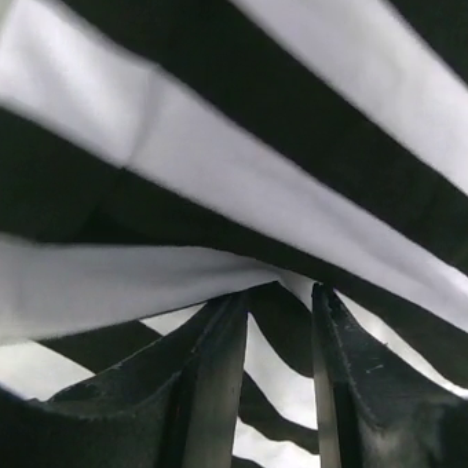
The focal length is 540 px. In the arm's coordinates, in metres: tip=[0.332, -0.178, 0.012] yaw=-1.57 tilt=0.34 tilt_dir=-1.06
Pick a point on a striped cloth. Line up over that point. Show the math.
Striped cloth: pixel (452, 109)
Going straight down, the gripper lands at: (273, 283)
Offset right in the image ~ 0.046 m
Offset up in the image ~ 0.048 m
Image right, in the arm's axes = (cos(yaw), sin(yaw)) = (cos(-1.57), sin(-1.57)) = (0.001, -1.000)
Image up, in the arm's axes = (-sin(yaw), cos(yaw)) = (1.000, 0.001)
Move = offset right * image right + offset up * image up = 0.046 * (0.001, -1.000) + 0.048 * (1.000, 0.001) = (0.048, -0.046) m
Target = tip + move = (0.332, -0.178) + (0.048, -0.046) = (0.380, -0.224) m
Distance to move = sqrt(0.048**2 + (-0.046)**2) = 0.066 m
Already lined up (within 0.02 m)? 0.066 >= 0.02, so no
